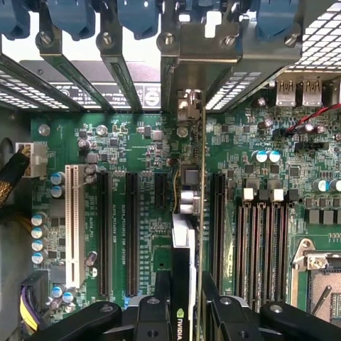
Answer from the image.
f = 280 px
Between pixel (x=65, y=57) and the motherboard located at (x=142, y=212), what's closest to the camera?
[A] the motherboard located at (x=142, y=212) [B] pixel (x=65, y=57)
B

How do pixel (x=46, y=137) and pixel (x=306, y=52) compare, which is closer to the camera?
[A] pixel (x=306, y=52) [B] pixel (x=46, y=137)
A

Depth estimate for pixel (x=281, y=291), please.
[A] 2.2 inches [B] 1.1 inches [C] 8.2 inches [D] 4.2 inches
C

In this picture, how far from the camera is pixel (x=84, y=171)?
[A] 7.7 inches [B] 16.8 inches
A

